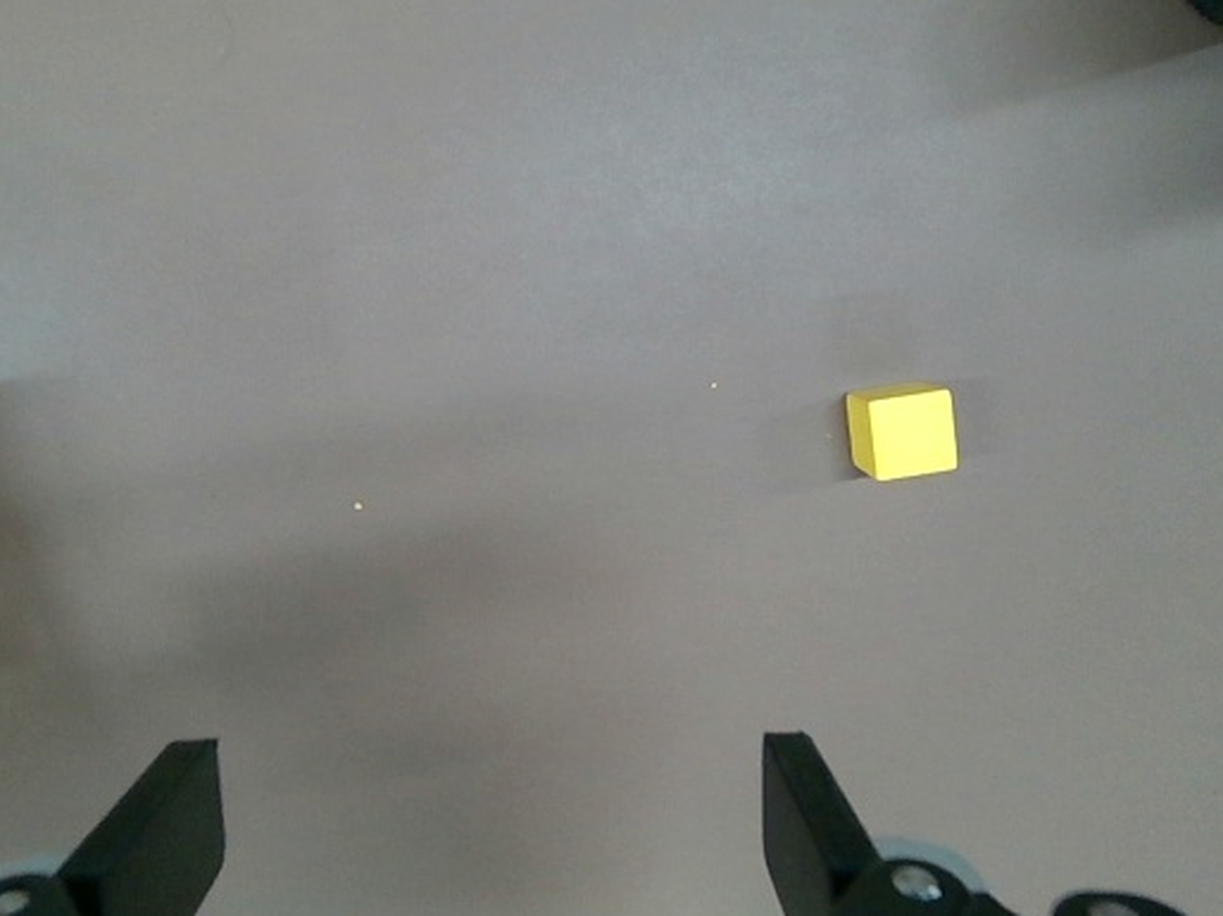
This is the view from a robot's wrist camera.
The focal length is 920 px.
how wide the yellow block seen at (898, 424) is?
Approx. 6.1 centimeters.
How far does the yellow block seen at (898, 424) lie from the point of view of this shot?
Approx. 55.0 centimeters.
